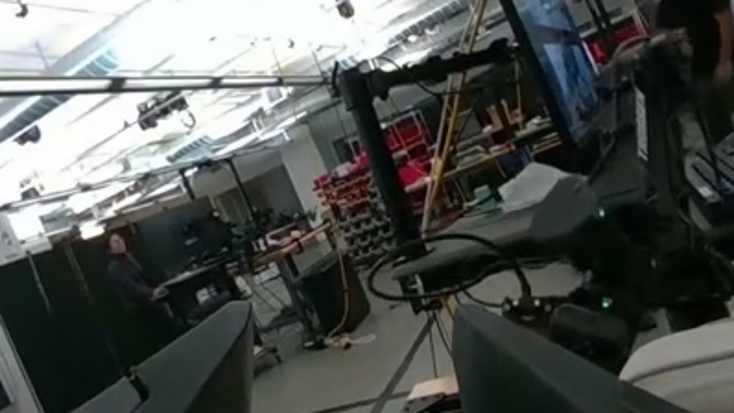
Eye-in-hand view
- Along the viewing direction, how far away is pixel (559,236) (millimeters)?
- Around 544 millimeters.
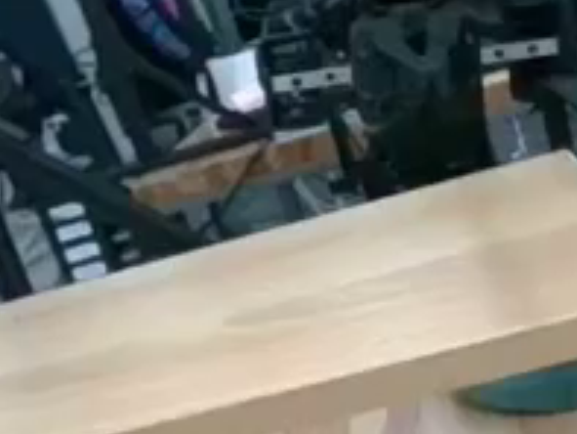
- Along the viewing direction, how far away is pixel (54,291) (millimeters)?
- Around 459 millimeters.
